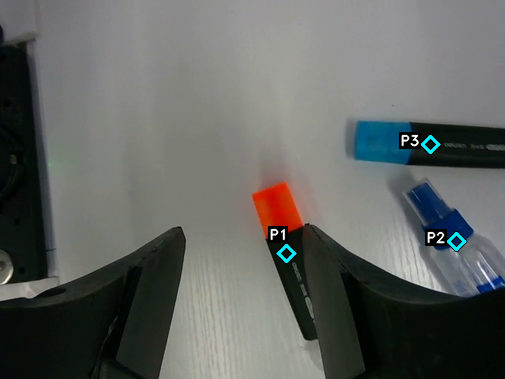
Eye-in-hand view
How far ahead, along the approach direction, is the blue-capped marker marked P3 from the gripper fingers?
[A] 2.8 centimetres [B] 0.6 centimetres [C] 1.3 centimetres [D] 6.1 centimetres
[D] 6.1 centimetres
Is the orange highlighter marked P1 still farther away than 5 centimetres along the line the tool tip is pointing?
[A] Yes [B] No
[B] No
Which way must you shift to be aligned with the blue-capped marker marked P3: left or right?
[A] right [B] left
[A] right
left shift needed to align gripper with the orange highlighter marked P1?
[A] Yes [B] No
[B] No
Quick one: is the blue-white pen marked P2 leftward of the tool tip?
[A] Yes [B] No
[B] No
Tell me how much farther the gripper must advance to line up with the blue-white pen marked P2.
0.9 centimetres
